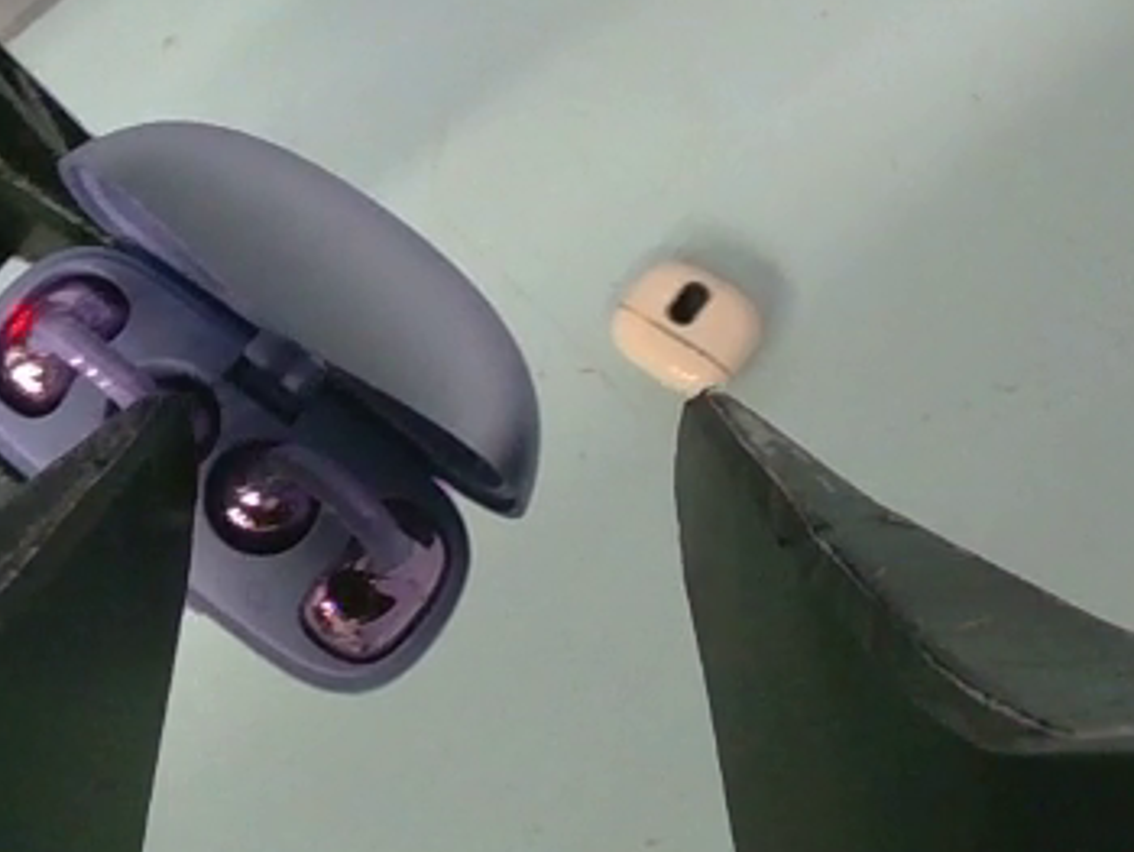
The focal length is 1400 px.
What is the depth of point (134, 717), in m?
0.117
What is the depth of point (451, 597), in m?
0.151
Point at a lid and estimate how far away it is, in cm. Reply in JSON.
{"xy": [280, 238], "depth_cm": 14.5}
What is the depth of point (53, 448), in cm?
15.2
